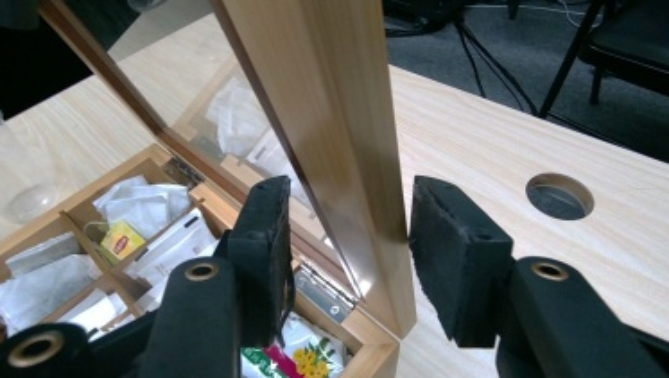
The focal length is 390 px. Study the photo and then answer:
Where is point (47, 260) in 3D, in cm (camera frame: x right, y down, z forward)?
(-18.5, 4.6, 24.2)

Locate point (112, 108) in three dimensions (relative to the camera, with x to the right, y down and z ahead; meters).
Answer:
(-0.270, -0.098, 0.457)

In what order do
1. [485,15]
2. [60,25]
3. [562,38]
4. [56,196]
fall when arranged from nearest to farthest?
[60,25] → [56,196] → [562,38] → [485,15]

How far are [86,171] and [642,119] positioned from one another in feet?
5.044

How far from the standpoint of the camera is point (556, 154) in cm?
35.6

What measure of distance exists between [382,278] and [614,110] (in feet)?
4.976

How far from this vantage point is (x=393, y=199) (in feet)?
0.310

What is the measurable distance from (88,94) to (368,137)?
529mm

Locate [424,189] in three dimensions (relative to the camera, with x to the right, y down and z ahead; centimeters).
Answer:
(2.2, 0.0, 9.8)

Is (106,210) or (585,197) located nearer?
(106,210)

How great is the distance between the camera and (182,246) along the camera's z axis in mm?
241

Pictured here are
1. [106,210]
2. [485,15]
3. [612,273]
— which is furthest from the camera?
[485,15]

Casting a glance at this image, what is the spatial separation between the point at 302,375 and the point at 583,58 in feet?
3.211

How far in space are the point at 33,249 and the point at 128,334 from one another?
0.236m

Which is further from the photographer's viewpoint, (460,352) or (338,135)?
(460,352)

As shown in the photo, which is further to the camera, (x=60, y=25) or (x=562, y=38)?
(x=562, y=38)

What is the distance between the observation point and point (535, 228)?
1.012ft

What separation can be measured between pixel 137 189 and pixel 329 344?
0.541 feet

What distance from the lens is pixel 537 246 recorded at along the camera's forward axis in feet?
0.979

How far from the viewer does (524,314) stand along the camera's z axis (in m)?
0.065

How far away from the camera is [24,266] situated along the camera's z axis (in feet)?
0.769

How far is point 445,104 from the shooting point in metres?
0.413

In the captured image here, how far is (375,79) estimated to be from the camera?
70 millimetres
